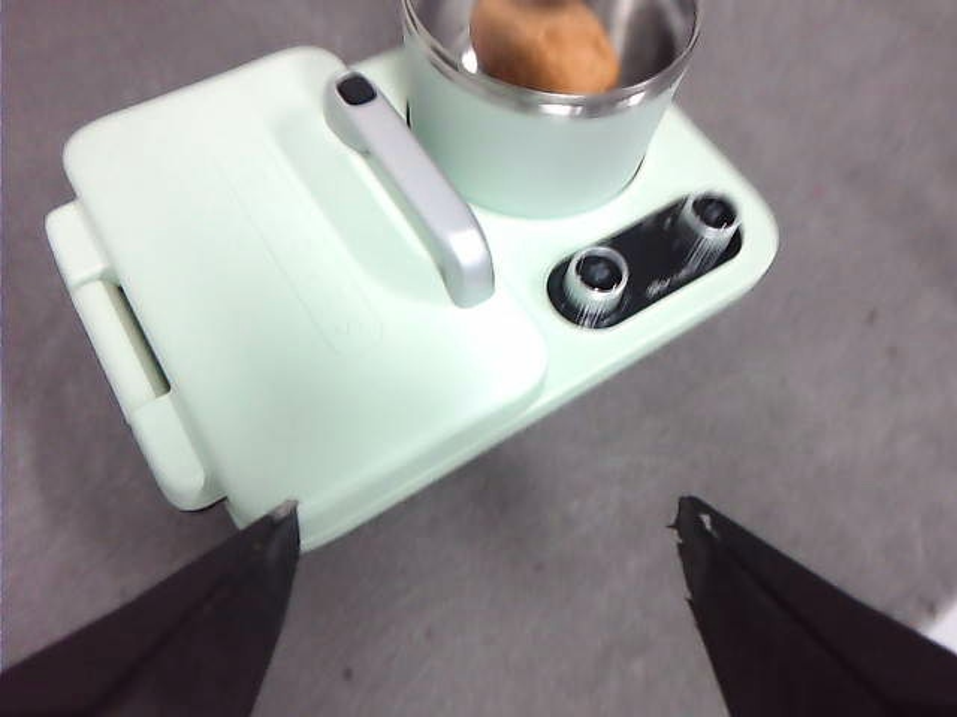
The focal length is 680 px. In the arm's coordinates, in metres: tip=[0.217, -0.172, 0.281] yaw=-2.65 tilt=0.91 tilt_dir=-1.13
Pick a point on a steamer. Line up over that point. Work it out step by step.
Steamer: at (522, 148)
Going straight down, the gripper lands at: (462, 684)
Offset right in the picture ≈ 0.025 m
Offset up in the picture ≈ 0.236 m
Picture right, in the arm's axes = (cos(yaw), sin(yaw)) = (cos(-2.65), sin(-2.65)) = (-0.882, -0.472)
Picture up, in the arm's axes = (-sin(yaw), cos(yaw)) = (0.472, -0.882)
Move = offset right × picture right + offset up × picture up = 0.025 × (-0.882, -0.472) + 0.236 × (0.472, -0.882) = (0.089, -0.220) m
Goal = tip + move = (0.217, -0.172) + (0.089, -0.220) = (0.306, -0.392) m
Length of the move = √(0.089² + (-0.220)²) = 0.237 m
Lined up to begin with (within 0.02 m)? 0.237 ≥ 0.02, so no
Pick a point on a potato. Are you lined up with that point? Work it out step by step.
Potato: at (542, 47)
Going straight down, the gripper lands at: (462, 684)
Offset right in the picture ≈ 0.034 m
Offset up in the picture ≈ 0.286 m
Picture right, in the arm's axes = (cos(yaw), sin(yaw)) = (cos(-2.65), sin(-2.65)) = (-0.882, -0.472)
Picture up, in the arm's axes = (-sin(yaw), cos(yaw)) = (0.472, -0.882)
Move = offset right × picture right + offset up × picture up = 0.034 × (-0.882, -0.472) + 0.286 × (0.472, -0.882) = (0.105, -0.268) m
Goal = tip + move = (0.217, -0.172) + (0.105, -0.268) = (0.322, -0.440) m
Length of the move = √(0.105² + (-0.268)²) = 0.288 m
Lined up (within 0.02 m)? 0.288 ≥ 0.02, so no
